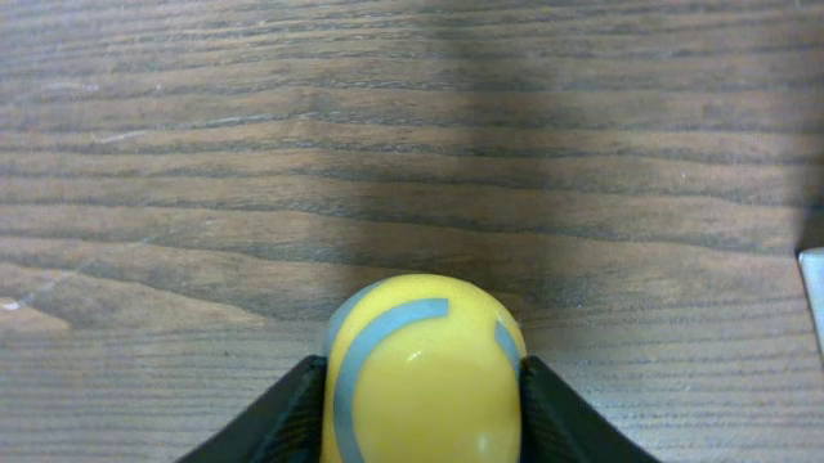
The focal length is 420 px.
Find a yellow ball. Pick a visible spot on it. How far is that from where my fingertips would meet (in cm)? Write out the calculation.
Where the fingertips would meet: at (411, 380), depth ≈ 9.5 cm
Yellow ball: at (428, 349), depth ≈ 8.1 cm
Forward = object depth - fingertip depth = 8.1 - 9.5 = -1.4 cm
Right of the fingertips ≈ 0.3 cm
Down from the fingertips ≈ -1.1 cm
Distance = sqrt(forward^2 + right^2 + down^2) = sqrt((-1.4)^2 + 0.3^2 + (-1.1)^2) = 1.8 cm
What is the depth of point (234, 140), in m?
0.152
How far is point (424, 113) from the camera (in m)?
0.144
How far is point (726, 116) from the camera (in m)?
0.132
